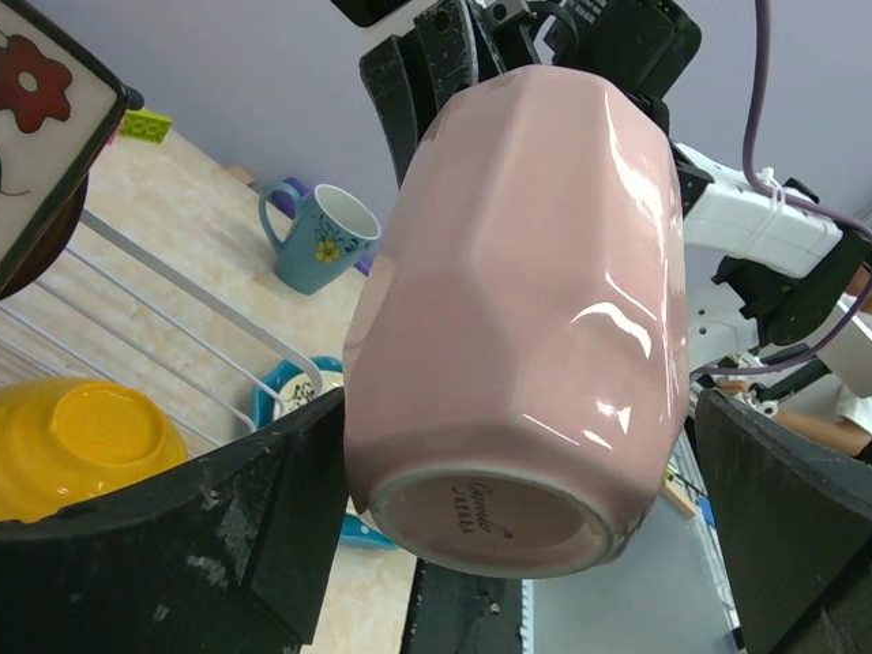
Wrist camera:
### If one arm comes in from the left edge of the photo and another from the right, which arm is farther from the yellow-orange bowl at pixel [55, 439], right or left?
Right

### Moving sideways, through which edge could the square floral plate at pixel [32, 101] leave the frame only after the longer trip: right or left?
Right

